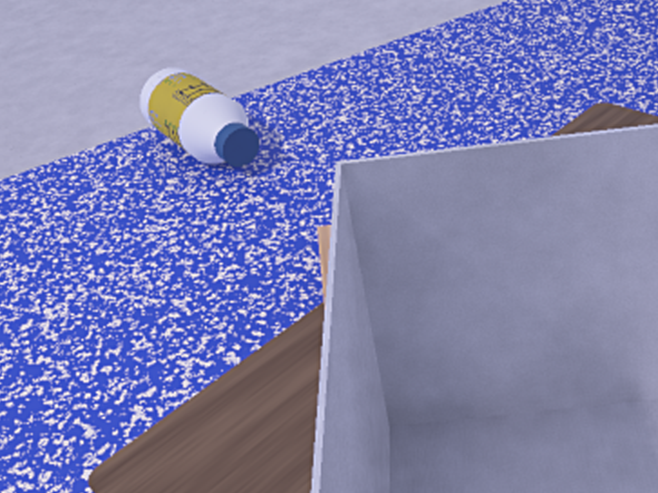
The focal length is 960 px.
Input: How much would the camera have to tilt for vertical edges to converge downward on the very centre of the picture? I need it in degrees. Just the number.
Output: 55
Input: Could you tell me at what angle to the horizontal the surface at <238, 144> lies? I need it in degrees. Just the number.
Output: 89
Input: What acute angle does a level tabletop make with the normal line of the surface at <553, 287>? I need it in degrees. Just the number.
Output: 0
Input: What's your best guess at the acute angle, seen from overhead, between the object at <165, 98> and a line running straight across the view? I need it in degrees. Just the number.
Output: 56
